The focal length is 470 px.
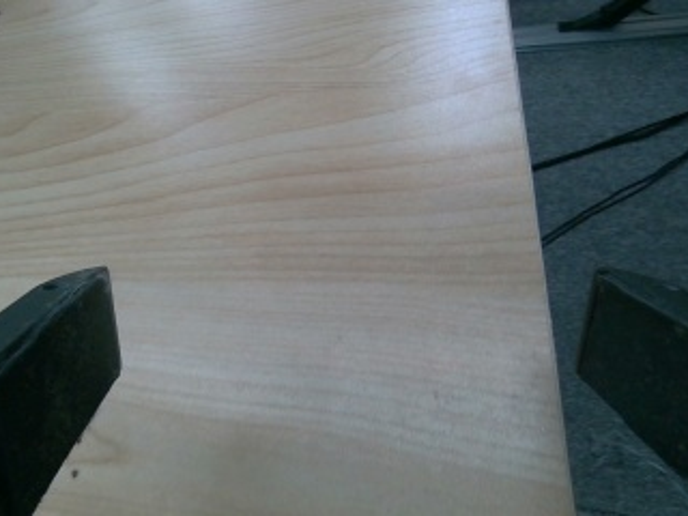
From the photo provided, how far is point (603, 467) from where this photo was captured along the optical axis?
73.0cm

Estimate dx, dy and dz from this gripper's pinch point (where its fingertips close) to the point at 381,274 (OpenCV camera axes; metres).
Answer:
(0.010, -0.002, 0.021)

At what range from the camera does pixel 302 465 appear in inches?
4.30

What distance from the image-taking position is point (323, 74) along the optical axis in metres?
0.18

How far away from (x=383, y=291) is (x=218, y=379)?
0.05 meters

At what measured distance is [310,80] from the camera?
0.18 metres

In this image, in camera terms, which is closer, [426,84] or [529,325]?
[529,325]

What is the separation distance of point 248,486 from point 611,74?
1.33 m

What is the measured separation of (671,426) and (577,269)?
0.92 m

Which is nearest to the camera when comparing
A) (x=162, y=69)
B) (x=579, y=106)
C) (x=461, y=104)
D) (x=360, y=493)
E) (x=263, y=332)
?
(x=360, y=493)

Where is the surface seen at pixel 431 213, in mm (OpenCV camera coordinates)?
(26, -13, 142)

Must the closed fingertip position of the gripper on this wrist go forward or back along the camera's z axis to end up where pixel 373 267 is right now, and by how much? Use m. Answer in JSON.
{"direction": "forward", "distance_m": 0.022}

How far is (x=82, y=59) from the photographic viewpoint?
22.2 centimetres

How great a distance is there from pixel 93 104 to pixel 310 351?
0.518 feet

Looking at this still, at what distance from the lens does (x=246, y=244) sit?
14.6cm

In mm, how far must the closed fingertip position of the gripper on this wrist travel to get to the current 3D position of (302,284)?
26

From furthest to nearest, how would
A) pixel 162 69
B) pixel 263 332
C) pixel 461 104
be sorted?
1. pixel 162 69
2. pixel 461 104
3. pixel 263 332

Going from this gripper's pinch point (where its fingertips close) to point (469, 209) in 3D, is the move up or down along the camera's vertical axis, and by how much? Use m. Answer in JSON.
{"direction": "up", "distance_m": 0.021}

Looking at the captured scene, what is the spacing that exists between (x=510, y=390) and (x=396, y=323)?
0.103 feet

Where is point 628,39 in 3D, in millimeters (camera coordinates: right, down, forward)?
(703, -541, 1206)

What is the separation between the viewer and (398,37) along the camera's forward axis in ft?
0.62

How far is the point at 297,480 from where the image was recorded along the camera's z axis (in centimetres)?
10.8

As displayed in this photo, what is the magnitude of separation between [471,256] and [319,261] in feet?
0.14

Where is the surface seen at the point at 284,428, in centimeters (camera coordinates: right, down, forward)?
(-1.5, 4.2, 11.4)

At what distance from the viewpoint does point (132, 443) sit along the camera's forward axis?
0.383 ft

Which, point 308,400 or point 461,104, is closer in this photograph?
point 308,400

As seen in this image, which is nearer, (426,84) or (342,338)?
(342,338)
